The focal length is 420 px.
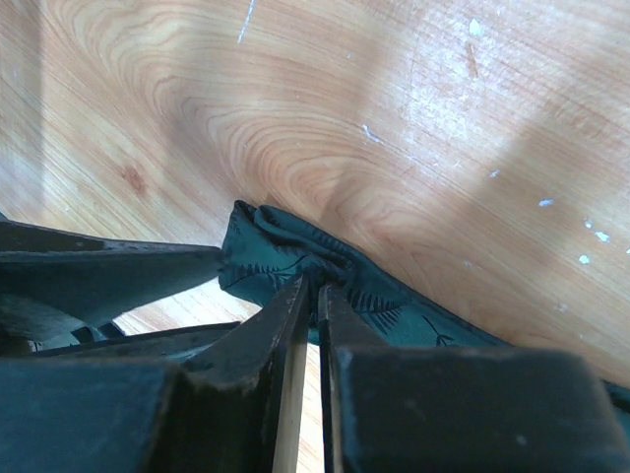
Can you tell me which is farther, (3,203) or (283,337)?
(3,203)

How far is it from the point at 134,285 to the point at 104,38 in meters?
0.106

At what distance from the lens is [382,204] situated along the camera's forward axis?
13.4 centimetres

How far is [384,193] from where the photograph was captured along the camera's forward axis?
0.435 feet

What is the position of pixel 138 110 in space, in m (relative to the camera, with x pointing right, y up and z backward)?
(-0.075, 0.054, -0.183)

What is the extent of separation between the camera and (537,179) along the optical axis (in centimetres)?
10.7

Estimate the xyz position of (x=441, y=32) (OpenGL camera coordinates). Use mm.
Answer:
(32, 52, -106)

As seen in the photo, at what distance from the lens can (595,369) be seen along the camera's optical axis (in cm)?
11.6

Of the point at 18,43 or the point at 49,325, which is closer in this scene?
the point at 49,325

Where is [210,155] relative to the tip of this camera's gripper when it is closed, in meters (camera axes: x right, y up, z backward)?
(-0.041, 0.049, -0.019)

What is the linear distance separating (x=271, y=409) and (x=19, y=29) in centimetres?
23.2

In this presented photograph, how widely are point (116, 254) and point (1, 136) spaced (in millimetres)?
191

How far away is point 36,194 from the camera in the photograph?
0.866 feet

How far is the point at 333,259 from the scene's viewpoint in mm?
149

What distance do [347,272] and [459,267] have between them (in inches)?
1.48

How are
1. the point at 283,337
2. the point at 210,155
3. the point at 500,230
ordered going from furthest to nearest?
1. the point at 210,155
2. the point at 500,230
3. the point at 283,337

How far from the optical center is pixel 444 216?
12.4 centimetres

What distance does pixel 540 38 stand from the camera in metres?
0.095

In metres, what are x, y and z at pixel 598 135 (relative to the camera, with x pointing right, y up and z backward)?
(0.067, 0.024, -0.096)

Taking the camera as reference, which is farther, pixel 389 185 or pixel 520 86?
pixel 389 185

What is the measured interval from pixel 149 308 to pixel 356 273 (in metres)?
0.148

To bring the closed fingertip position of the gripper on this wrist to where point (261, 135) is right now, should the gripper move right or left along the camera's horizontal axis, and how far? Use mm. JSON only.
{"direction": "left", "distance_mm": 19}

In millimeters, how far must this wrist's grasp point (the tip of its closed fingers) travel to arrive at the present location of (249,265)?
29

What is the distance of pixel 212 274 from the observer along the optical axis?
0.529 feet

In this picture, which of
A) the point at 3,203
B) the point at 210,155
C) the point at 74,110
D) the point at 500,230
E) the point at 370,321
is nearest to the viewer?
the point at 500,230

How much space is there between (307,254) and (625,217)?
0.310 feet

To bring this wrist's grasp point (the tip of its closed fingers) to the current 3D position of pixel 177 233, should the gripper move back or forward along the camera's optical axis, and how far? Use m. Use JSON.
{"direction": "forward", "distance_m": 0.050}
